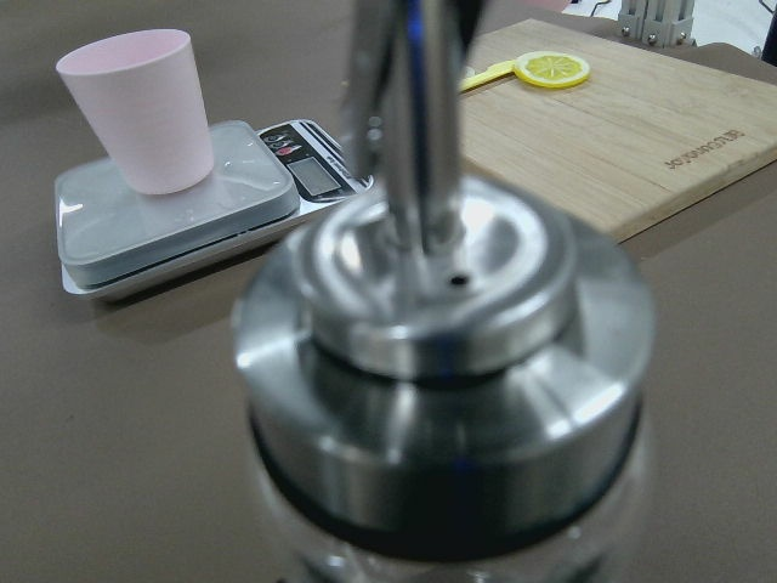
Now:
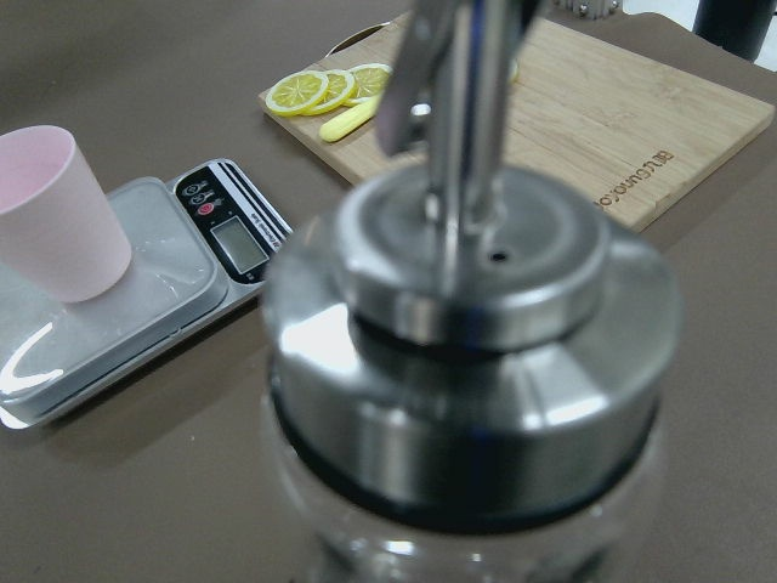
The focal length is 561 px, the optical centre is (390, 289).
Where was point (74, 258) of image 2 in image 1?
[165, 142]
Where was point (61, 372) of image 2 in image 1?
[128, 245]
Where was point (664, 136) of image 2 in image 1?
[734, 120]
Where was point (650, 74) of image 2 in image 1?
[718, 80]
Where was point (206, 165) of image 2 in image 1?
[289, 123]
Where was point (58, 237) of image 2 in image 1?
[157, 113]
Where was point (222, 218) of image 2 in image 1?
[299, 158]
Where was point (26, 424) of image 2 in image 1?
[82, 291]
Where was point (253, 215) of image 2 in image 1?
[328, 157]
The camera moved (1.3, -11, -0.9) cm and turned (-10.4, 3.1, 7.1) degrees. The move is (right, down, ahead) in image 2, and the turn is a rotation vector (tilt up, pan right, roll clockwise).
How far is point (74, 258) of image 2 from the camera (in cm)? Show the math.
Match in image 1: (165, 142)
Lens distortion: small
Corrected for the turn = (165, 142) rotated by (10.4, -3.1, -7.1) degrees = (88, 56)
Shift in y = 56 − 258 = -202 px
Pixels from centre = 56 − 289 = -233 px
Depth = (focal length × move down − pixels from centre × move ahead) / shift = (561 × (-11) − (-233) × (-0.9)) / (-202) = (-6171 − 209.7) / (-202) = -6380.7 / (-202) = 31.6 cm
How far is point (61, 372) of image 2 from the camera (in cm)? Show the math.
Match in image 1: (128, 245)
Lens distortion: small
Corrected for the turn = (128, 245) rotated by (10.4, -3.1, -7.1) degrees = (72, 174)
Shift in y = 174 − 372 = -198 px
Pixels from centre = 174 − 289 = -115 px
Depth = (focal length × move down − pixels from centre × move ahead) / shift = (561 × (-11) − (-115) × (-0.9)) / (-198) = (-6171 − 103.5) / (-198) = -6274.5 / (-198) = 31.7 cm
